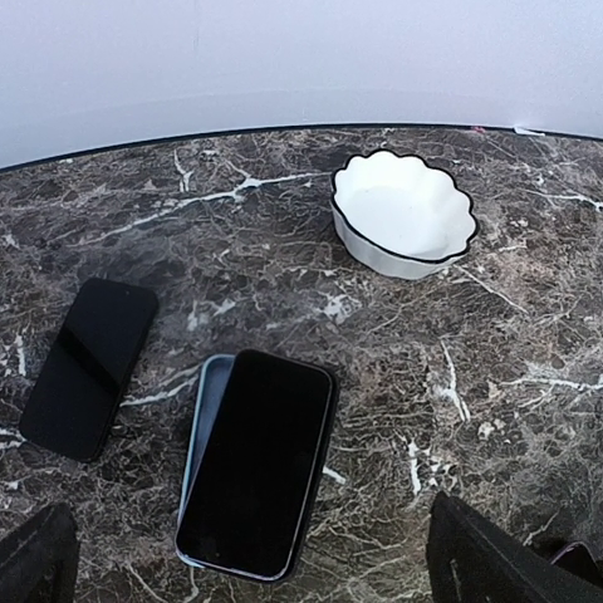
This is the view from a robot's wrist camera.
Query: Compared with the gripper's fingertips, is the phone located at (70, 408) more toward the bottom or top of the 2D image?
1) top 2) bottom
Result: 1
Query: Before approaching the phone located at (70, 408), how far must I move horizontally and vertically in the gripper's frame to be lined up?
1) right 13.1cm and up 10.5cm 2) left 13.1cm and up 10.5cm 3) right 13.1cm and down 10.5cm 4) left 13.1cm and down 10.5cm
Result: 4
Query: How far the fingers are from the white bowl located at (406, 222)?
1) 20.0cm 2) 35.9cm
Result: 2
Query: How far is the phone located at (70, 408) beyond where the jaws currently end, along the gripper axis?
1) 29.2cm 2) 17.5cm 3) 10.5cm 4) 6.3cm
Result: 2
